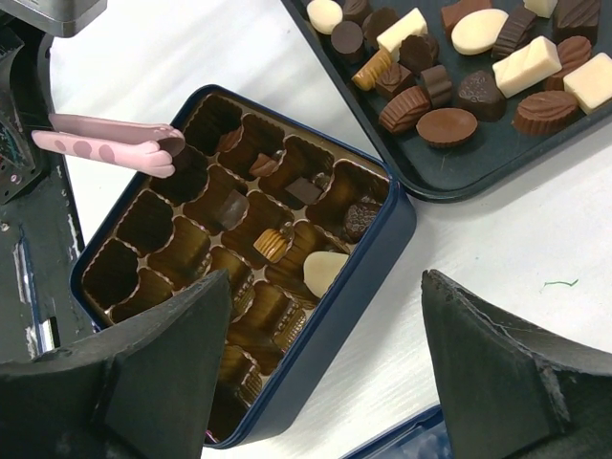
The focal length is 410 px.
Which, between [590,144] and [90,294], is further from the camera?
[90,294]

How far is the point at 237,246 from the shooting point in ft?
0.90

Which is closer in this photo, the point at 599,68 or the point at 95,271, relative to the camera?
the point at 599,68

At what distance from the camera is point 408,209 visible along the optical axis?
244 mm

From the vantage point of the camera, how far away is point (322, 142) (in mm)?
255

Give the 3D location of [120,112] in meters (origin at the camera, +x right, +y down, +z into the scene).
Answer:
(-0.192, -0.122, 0.440)

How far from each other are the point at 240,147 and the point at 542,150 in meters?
0.20

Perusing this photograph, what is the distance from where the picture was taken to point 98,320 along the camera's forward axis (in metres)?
0.29

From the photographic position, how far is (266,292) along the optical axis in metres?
0.26

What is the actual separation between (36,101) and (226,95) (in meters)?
0.13

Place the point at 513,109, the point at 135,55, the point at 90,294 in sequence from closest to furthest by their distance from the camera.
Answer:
the point at 513,109 → the point at 90,294 → the point at 135,55

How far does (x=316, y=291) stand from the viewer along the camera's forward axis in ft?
0.85

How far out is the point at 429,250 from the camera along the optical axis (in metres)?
0.26

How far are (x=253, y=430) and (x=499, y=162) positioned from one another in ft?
0.71

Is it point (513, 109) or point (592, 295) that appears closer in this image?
point (592, 295)

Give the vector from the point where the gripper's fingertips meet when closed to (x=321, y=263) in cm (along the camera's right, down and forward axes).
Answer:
(0.3, 0.4, 11.0)

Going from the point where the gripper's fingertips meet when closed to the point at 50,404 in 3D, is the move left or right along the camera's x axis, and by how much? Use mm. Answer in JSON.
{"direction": "left", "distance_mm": 40}

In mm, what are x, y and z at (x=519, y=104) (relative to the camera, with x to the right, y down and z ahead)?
(133, -77, 248)

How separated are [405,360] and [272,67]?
26.9 cm

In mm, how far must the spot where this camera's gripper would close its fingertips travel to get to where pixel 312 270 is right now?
112

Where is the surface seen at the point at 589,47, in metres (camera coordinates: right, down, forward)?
(0.174, -0.112, 0.242)

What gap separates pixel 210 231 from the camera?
290mm

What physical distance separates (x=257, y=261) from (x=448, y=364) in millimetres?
176

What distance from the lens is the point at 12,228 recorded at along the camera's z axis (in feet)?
1.46

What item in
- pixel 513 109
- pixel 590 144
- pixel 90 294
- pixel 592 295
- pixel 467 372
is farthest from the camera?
pixel 90 294

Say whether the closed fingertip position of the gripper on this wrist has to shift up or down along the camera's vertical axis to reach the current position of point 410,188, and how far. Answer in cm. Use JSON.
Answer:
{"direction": "up", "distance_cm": 4.2}

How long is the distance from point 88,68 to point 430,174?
42.9cm
